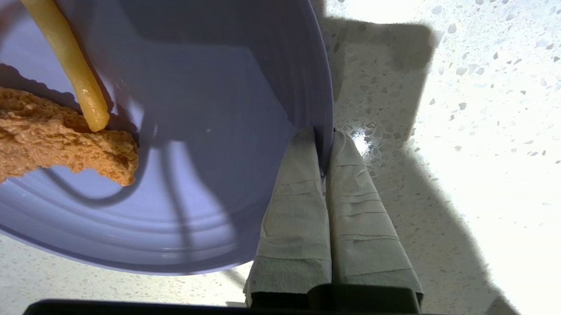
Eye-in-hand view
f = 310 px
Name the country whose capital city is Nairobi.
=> Kenya
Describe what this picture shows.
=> A gripper with two pale, wrapped fingers holds the edge of a purple plate carrying a breaded piece of food and a yellow stick-shaped piece, on a speckled light countertop.
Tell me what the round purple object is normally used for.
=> Holding or serving food
How far is the point at [434, 164] from me, looking through this camera?
=> 14.8 cm, roughly.
For the log: distance between the point at [349, 129] and the fry seen at [66, 56]?
=> Looks like 12.4 cm.
